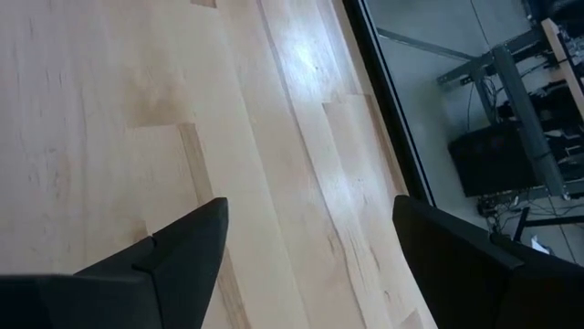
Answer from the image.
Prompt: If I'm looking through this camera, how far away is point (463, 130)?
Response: 266.3 centimeters

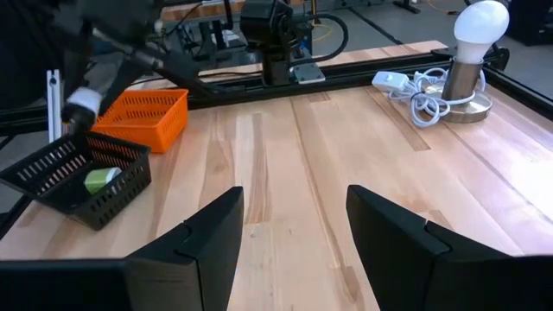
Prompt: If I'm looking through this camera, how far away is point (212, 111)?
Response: 51.5 centimeters

